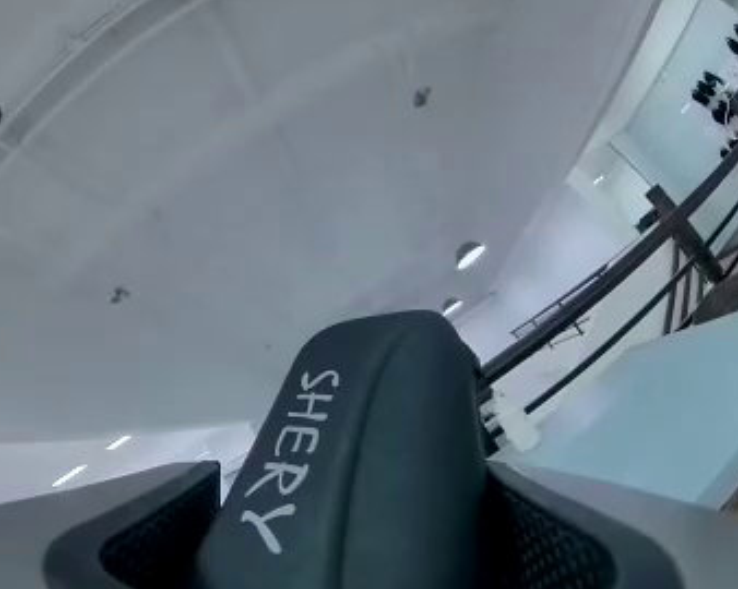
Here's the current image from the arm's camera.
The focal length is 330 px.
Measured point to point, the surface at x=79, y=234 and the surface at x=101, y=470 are 20.2 ft apart.
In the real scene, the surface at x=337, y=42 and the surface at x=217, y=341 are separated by 14.1 ft, point to point.
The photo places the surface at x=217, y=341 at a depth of 15.8 ft.
